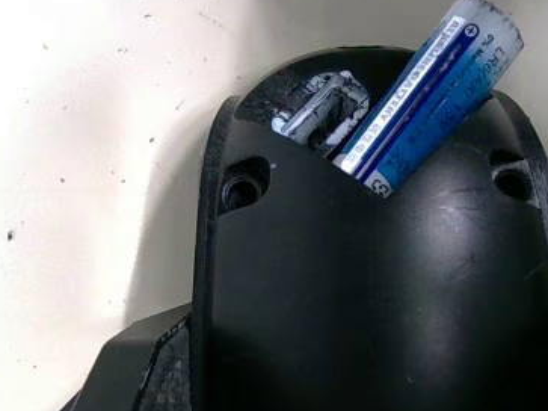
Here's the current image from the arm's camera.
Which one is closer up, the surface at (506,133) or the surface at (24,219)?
the surface at (506,133)
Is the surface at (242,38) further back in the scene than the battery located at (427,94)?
yes
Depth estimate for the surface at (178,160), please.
11.8 cm
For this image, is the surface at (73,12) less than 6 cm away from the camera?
no
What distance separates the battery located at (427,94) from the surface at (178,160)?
5.0 cm
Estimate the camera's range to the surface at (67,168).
11.9 cm
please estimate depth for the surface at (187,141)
11.9 cm
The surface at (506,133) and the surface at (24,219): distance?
8.8 cm
